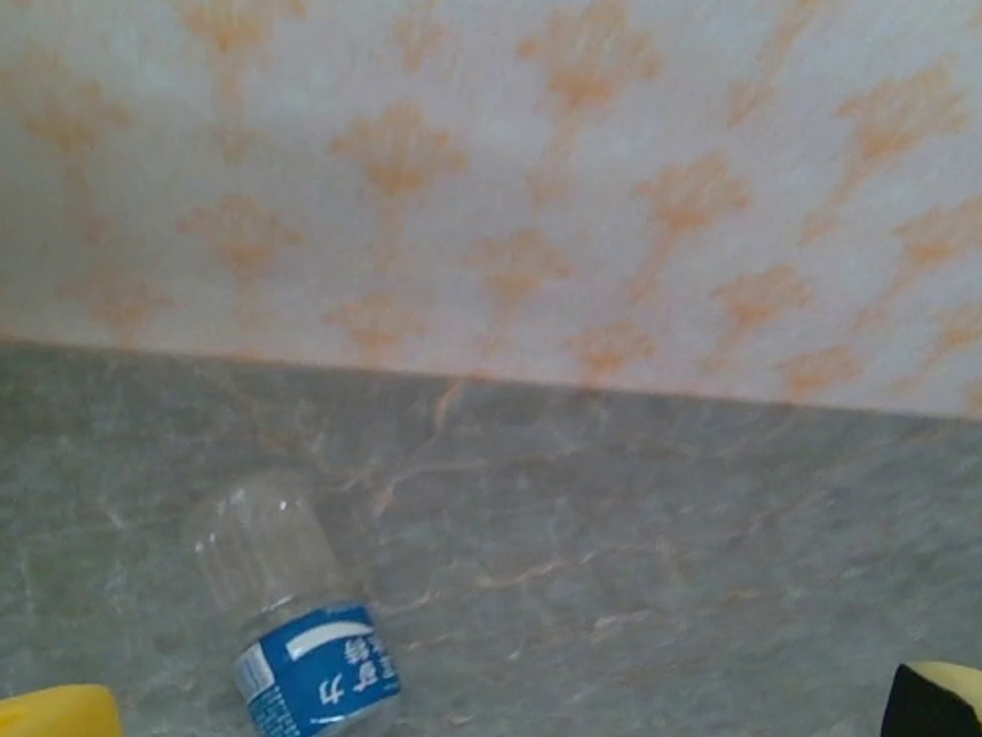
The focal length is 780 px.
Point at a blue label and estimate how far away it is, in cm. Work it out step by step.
Location: (317, 670)
Endpoints: (249, 707), (378, 642)
Apparent size = √((378 - 249)² + (707 - 642)²) = 144 px
Physical size ≈ 5.9 cm
Distance from the camera = focal length × physical size / apparent size = 780 × 5.9 / 144 = 32.0 cm
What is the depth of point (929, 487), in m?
0.522
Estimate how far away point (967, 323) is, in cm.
46.7
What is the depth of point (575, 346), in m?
0.473
